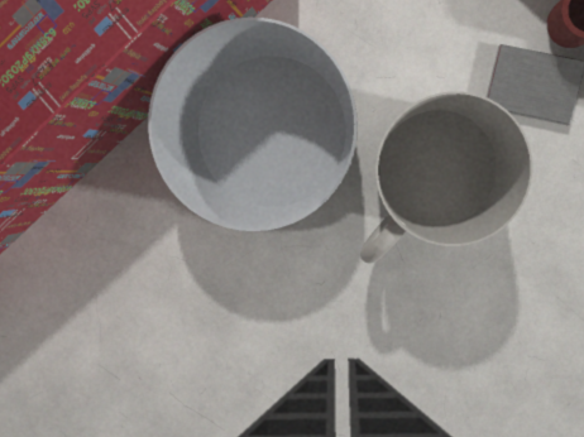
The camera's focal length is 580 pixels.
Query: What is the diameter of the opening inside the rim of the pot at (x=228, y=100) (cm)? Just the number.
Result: 11.5
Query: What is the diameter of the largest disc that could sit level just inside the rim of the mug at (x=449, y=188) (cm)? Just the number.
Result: 7.7
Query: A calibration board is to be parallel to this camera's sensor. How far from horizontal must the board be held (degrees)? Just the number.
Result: 10
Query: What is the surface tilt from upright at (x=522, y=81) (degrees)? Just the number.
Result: 90
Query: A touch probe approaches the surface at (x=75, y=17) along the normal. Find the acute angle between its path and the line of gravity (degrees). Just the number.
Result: 0
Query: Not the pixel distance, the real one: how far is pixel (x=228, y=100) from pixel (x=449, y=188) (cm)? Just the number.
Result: 15.8
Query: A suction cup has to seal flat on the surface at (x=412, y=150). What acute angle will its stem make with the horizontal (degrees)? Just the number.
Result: 90
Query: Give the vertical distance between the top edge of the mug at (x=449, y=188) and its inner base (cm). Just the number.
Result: 7.8
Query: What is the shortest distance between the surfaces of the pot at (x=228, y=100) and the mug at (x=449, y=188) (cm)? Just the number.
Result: 1.3
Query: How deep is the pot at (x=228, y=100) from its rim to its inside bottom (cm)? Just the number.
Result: 6.3
